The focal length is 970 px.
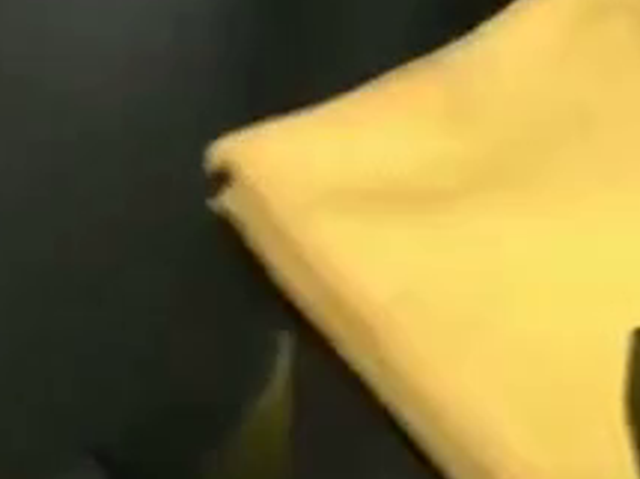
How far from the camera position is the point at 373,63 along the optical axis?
0.738 feet

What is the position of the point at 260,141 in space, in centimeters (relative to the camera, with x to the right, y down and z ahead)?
(-1.2, -2.0, 19.4)

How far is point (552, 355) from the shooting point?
167 millimetres

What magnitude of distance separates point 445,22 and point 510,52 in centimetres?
3.4

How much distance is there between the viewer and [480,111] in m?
0.200

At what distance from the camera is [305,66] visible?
0.734ft

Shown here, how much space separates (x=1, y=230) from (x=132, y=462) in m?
0.125

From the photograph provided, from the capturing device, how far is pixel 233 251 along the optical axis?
188 millimetres

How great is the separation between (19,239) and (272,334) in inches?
2.12

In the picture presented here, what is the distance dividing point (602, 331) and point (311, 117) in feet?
0.238

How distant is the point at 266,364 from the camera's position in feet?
0.314

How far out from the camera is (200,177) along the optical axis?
20.0 cm

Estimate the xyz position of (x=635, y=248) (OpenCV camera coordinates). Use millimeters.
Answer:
(60, 2, 182)

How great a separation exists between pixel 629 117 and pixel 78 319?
0.118m

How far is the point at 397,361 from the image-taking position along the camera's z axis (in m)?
0.166

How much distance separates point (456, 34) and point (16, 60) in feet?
0.339

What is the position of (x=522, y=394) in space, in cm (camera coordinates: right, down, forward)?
(3.4, 2.6, 16.2)

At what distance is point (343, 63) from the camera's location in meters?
0.225
